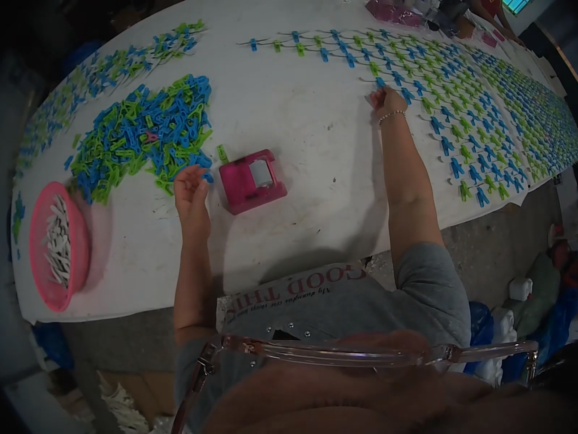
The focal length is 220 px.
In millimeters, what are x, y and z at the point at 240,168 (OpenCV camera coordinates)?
(-94, -93, 414)

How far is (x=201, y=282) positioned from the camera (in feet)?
1.220

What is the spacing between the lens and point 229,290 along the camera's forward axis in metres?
0.419

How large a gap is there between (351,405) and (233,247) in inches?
13.69

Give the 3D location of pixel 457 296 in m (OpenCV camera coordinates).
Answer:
(0.180, 0.085, 0.177)

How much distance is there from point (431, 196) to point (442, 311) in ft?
0.744

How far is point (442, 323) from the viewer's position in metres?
0.161

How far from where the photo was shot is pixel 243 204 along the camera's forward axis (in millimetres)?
412

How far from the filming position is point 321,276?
1.035 feet

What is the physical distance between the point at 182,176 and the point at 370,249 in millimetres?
381

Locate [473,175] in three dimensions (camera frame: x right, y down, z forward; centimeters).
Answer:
(49.9, -11.9, 44.4)

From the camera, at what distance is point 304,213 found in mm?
438

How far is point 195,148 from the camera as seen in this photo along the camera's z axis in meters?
0.447

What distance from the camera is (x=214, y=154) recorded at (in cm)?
45.5

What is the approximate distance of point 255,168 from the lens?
41.7 cm

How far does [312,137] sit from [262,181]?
0.498 feet

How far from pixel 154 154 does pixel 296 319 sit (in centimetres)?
45.7

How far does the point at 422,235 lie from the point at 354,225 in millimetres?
173
